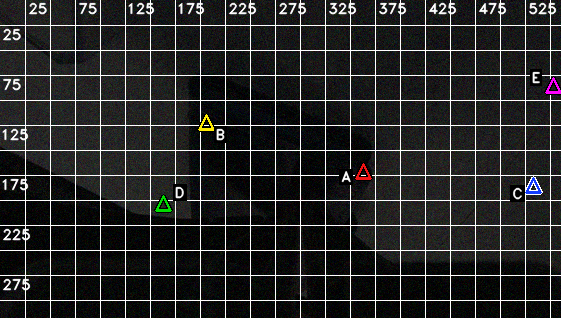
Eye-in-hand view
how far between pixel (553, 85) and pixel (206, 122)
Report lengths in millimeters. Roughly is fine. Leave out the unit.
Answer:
112
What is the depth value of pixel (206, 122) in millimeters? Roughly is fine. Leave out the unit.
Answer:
143
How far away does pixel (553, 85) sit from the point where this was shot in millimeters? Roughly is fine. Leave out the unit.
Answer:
91
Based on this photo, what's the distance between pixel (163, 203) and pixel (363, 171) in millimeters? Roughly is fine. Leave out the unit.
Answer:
165
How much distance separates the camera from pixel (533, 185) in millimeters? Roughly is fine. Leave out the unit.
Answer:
113
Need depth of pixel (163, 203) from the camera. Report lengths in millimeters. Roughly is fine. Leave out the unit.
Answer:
252
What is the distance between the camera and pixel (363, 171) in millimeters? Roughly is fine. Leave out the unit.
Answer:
130
